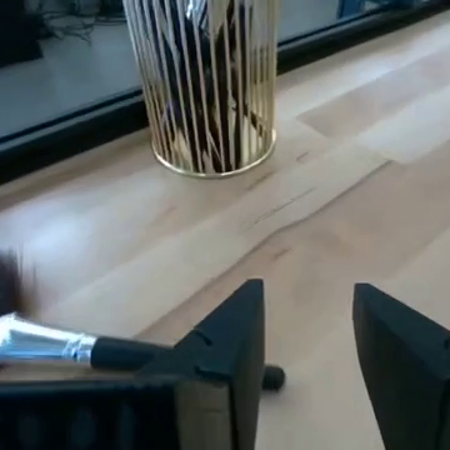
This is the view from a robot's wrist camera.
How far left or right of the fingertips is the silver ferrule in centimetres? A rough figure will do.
left: 11
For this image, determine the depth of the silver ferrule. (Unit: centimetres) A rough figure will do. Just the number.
15
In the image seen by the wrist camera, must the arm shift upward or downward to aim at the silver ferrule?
down
